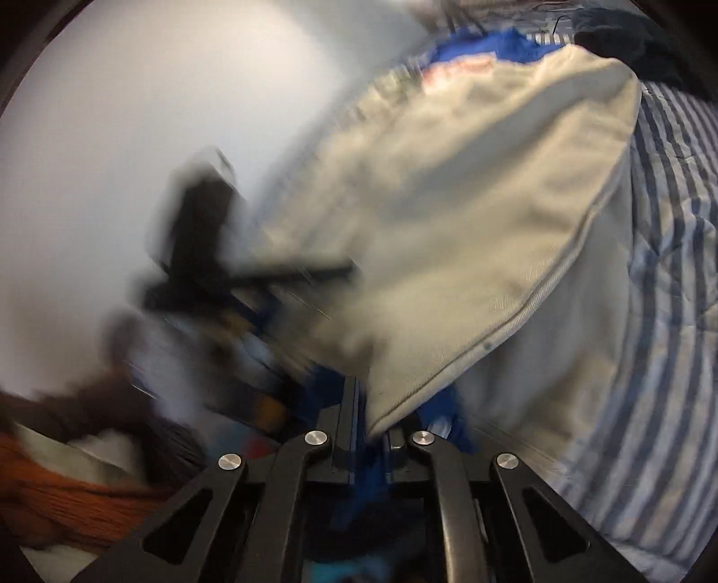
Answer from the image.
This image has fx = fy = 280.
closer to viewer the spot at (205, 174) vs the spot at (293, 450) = the spot at (293, 450)
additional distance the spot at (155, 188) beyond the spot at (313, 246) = 0.19 meters
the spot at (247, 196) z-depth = 0.61 meters
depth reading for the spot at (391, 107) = 0.35 meters
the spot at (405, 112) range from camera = 0.33 meters
